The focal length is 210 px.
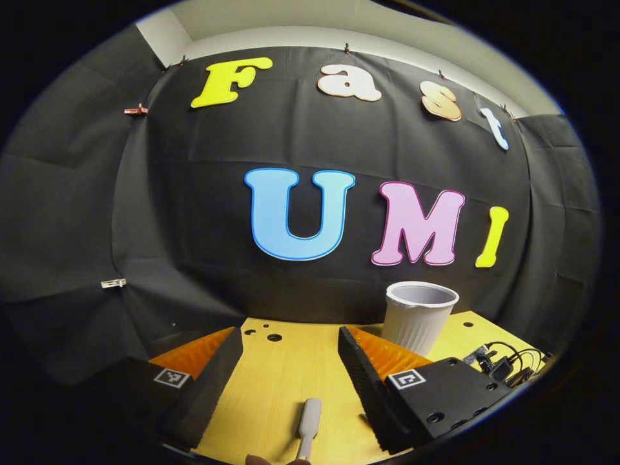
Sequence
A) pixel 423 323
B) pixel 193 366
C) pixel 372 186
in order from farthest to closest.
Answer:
pixel 372 186, pixel 423 323, pixel 193 366

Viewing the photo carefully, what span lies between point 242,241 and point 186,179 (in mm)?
302

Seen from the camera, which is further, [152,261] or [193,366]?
[152,261]

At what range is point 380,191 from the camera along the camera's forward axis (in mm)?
593

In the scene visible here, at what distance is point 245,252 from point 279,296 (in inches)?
8.01

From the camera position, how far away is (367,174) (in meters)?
0.588

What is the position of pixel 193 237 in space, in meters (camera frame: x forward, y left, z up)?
(0.594, 0.377, -0.017)

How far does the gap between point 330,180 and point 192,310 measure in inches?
26.31

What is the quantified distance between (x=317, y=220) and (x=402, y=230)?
0.275 meters

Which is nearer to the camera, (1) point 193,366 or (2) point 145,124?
(1) point 193,366

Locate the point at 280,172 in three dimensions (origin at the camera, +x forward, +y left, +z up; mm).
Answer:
(570, 83, 196)

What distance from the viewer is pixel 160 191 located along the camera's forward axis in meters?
0.540

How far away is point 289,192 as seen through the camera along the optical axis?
58.7cm

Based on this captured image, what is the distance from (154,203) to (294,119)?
54.7 centimetres

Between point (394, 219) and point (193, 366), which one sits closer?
point (193, 366)

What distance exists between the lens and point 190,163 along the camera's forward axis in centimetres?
55.5

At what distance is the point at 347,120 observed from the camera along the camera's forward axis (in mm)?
563

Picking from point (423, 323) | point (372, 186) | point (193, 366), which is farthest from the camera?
point (372, 186)

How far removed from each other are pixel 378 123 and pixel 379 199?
0.292 meters

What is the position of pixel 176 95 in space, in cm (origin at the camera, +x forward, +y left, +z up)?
(48.8, 48.5, 60.2)

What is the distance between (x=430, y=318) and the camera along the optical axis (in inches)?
16.60

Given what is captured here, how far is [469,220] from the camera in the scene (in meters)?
0.605

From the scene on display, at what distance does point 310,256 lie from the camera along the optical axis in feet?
1.998
